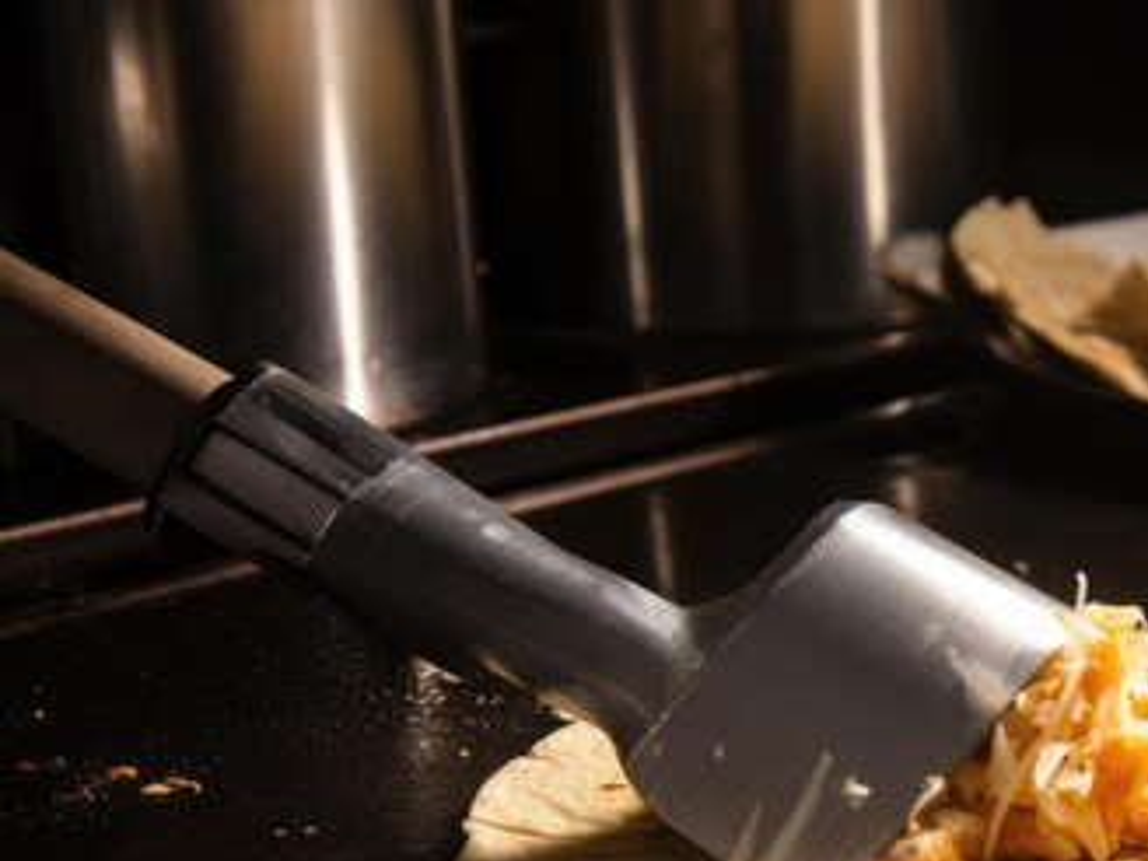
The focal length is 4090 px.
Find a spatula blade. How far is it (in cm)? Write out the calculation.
Location: (838, 698)
Opposite edges: (694, 841), (981, 561)
Size in pixels = sqrt((981 - 694)**2 + (841 - 561)**2) = 401 px
Actual size ~ 6.5 cm
Distance from the camera = focal length * actual size / size in pixels = 4090 * 6.5 / 401 = 66.3 cm
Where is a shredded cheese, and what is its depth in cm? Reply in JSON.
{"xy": [1079, 771], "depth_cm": 67.2}
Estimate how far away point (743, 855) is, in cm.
66.4
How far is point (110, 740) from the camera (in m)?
0.75
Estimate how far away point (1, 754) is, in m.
0.74
